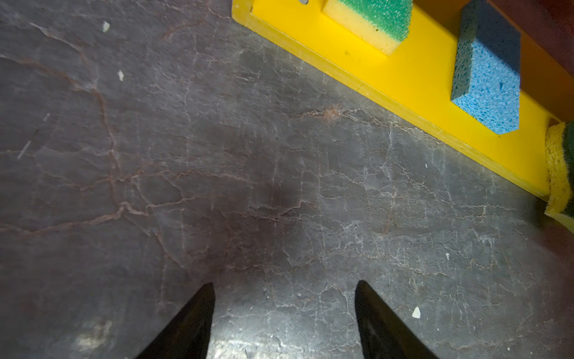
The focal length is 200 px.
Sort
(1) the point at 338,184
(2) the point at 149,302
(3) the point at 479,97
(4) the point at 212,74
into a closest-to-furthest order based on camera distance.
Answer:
(2) the point at 149,302
(4) the point at 212,74
(1) the point at 338,184
(3) the point at 479,97

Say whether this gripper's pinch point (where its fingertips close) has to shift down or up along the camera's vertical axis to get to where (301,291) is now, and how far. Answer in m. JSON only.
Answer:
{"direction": "down", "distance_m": 0.021}

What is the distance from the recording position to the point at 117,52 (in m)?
0.121

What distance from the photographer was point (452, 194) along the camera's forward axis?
0.201m

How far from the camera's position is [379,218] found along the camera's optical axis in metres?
0.167

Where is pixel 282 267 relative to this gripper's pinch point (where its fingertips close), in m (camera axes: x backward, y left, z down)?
(-0.042, 0.001, 0.005)

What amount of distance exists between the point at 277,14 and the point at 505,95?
0.776 feet

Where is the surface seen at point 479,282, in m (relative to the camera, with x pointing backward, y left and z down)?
(-0.196, -0.189, 0.095)

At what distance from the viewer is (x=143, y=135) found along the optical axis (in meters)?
0.119

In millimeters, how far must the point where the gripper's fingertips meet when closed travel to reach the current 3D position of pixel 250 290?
42

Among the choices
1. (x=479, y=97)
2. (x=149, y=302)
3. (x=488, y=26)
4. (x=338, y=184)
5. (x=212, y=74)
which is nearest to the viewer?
(x=149, y=302)

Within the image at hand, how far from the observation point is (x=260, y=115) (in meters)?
0.145

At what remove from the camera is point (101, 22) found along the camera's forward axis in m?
0.120

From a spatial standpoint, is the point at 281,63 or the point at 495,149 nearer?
the point at 281,63

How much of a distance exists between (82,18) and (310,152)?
0.157 metres

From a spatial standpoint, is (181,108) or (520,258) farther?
(520,258)

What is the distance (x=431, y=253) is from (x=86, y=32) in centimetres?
29.1

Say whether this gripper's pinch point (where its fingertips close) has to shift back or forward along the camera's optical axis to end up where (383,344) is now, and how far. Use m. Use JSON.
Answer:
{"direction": "back", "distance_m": 0.025}

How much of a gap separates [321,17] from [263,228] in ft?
0.517

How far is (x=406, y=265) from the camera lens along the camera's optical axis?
0.170m

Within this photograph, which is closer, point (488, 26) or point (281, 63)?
point (281, 63)

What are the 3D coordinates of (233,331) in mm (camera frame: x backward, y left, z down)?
(-121, 31, 86)

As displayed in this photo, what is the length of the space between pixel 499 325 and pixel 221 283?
0.269 metres

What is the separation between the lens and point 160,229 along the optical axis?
0.380ft

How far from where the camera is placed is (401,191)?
17.9 centimetres

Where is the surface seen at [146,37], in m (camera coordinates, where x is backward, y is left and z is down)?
(-0.127, 0.087, -0.082)

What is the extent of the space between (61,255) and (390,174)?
22.1 centimetres
